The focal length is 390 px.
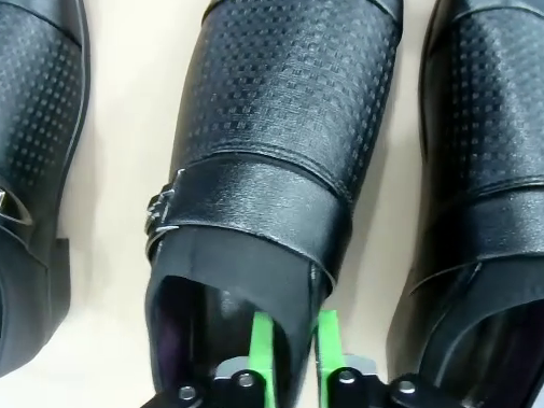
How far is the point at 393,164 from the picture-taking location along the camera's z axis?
191 millimetres

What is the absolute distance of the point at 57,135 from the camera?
17.9cm

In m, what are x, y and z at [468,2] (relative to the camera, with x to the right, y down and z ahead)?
(0.079, -0.085, 0.133)

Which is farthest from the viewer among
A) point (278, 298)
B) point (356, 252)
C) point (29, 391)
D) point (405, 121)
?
point (29, 391)

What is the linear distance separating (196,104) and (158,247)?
0.054 metres

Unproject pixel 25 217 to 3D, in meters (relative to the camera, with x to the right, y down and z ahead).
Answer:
(-0.119, 0.005, 0.163)

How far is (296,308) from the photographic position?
0.115 metres

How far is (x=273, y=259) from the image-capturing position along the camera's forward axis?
11.3 centimetres

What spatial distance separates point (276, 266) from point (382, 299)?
4.87 inches

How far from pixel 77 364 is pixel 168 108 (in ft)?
0.678

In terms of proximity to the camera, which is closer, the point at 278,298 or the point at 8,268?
the point at 278,298

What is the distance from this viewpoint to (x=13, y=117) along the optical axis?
0.152 metres

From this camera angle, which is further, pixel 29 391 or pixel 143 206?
pixel 29 391

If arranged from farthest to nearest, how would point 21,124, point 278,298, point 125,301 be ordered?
1. point 125,301
2. point 21,124
3. point 278,298

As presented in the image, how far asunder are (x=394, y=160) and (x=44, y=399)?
13.59 inches

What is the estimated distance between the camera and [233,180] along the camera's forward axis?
0.387 ft

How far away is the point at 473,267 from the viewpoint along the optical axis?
11.5 cm

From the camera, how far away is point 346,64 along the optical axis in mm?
133

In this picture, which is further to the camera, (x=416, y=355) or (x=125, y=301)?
(x=125, y=301)

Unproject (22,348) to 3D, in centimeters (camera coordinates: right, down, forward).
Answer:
(-14.4, 8.0, 18.2)

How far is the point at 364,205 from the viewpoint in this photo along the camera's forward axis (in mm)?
198

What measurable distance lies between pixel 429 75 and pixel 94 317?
248 millimetres

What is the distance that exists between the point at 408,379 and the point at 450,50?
12.8cm
